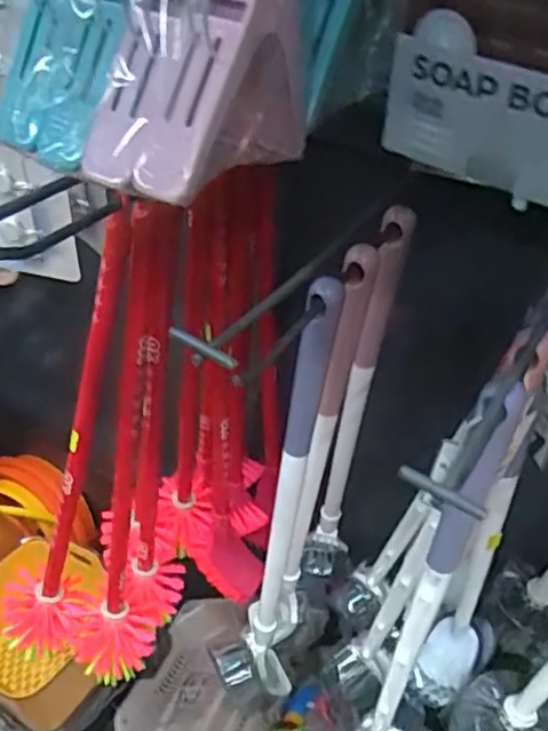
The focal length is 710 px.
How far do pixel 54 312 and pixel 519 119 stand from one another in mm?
1460

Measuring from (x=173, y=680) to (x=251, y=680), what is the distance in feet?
1.41

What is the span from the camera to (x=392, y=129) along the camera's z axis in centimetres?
29.1

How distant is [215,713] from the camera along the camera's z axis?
92.8 centimetres

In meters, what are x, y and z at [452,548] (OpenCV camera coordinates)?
(0.115, 0.123, 0.478)

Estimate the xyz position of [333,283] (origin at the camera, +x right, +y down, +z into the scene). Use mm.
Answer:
(35, -50, 460)

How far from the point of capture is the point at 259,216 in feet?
2.19

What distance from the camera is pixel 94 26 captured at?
0.28 m

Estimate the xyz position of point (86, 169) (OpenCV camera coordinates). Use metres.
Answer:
(-0.078, -0.079, 0.288)

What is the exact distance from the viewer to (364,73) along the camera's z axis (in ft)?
1.21

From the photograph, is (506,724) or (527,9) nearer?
(527,9)

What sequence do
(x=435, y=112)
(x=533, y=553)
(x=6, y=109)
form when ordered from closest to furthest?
(x=435, y=112), (x=6, y=109), (x=533, y=553)

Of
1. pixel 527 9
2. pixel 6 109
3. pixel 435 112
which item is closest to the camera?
pixel 527 9

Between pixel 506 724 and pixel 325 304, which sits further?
pixel 506 724

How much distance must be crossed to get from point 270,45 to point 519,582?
0.67 meters

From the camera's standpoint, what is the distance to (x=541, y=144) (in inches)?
10.13

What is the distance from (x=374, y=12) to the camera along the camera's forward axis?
1.139 ft

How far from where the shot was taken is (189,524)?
84.2 centimetres

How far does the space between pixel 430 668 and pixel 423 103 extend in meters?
0.65

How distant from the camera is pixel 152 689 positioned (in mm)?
1080

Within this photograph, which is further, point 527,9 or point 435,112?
point 435,112

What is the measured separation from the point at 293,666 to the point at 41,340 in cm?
99.3

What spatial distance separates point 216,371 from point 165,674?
592 mm
